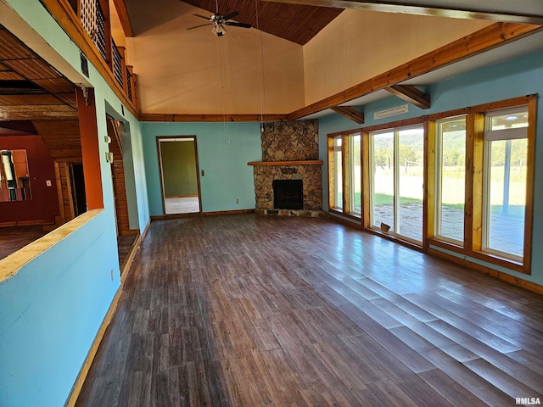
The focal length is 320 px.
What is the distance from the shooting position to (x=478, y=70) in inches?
154

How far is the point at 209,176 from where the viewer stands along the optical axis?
29.4ft

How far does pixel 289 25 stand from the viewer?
773cm

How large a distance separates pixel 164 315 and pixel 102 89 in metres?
2.58

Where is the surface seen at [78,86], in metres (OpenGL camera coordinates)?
(-1.81, 1.10, -3.00)

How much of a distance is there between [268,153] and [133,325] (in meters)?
6.71

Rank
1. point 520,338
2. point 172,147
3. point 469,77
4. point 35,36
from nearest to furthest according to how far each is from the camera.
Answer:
point 35,36 < point 520,338 < point 469,77 < point 172,147

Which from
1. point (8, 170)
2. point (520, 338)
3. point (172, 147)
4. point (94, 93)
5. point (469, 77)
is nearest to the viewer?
point (520, 338)

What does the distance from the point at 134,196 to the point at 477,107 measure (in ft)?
18.9

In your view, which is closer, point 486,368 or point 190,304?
point 486,368

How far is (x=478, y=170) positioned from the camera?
163 inches

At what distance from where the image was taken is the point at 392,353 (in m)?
2.46

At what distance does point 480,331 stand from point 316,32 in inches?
282

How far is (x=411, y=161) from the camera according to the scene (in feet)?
17.7

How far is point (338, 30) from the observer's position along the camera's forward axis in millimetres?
6500

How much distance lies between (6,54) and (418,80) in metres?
4.48

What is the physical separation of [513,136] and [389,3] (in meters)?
2.69

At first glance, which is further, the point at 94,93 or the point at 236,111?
the point at 236,111

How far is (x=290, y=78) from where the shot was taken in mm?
8703

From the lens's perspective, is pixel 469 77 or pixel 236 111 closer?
pixel 469 77

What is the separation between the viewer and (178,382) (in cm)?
222

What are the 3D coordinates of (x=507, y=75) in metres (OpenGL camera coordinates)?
(2.66, 1.44, -3.59)

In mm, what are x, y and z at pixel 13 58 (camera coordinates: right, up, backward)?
(-1925, 1081, -2387)
